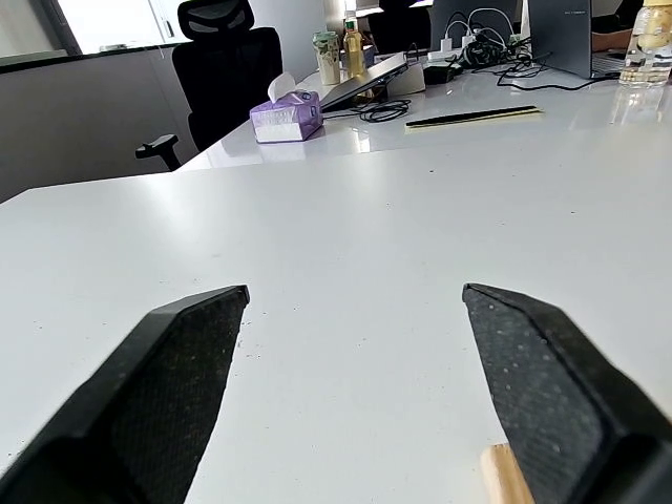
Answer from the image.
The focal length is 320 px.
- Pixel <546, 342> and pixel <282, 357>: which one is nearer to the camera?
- pixel <546, 342>
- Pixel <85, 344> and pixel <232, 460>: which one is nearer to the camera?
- pixel <232, 460>
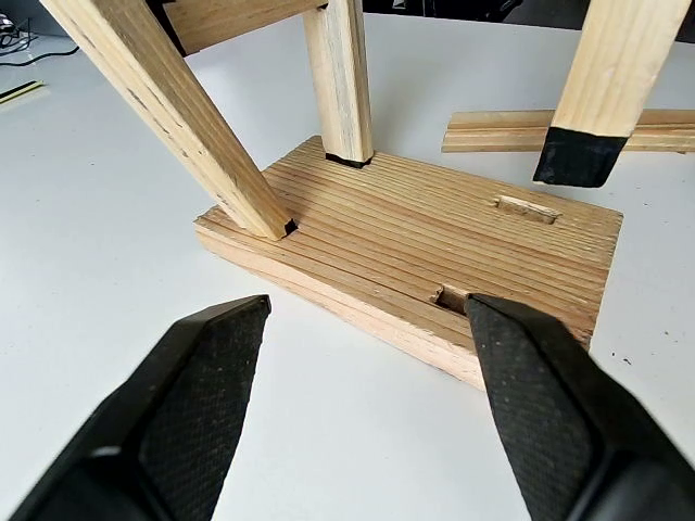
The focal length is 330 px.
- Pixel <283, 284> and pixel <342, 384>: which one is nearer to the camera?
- pixel <342, 384>
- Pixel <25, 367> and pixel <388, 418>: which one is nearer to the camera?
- pixel <388, 418>
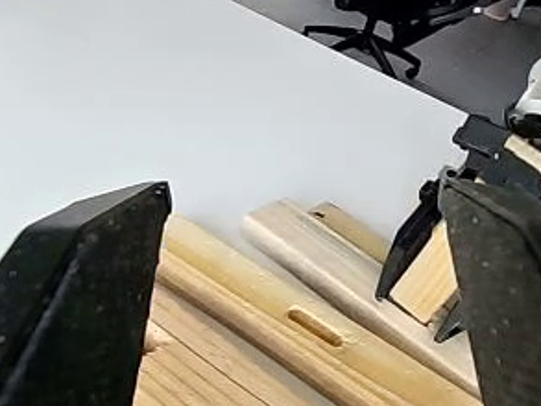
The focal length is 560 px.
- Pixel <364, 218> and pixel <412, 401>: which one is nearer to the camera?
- pixel <412, 401>
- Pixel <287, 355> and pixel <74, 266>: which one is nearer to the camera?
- pixel <74, 266>
